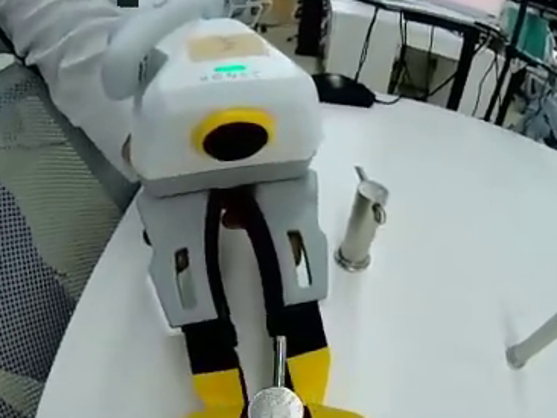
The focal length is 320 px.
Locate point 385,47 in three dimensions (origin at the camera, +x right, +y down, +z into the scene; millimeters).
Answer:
(613, -953, 1621)

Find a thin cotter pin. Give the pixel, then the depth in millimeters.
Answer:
(277,359), 126 millimeters

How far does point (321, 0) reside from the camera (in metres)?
2.85

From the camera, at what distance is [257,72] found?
9.1cm

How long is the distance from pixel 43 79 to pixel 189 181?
0.20 metres

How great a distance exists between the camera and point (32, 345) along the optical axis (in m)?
0.17

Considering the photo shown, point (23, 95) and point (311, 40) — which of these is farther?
point (311, 40)

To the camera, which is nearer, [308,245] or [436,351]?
[308,245]

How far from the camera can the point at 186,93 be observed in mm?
87

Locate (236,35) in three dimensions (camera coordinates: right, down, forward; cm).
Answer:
(-1.3, -6.1, 9.9)

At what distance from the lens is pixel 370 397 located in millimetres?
152

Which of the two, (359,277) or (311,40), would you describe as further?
(311,40)

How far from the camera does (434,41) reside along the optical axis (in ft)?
5.32

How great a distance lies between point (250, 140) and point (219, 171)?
2.5 centimetres

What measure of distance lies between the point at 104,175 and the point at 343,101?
326 mm

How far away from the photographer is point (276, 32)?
12.403 ft

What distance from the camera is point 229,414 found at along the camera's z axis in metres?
0.09

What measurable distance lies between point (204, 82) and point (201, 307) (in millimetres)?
90
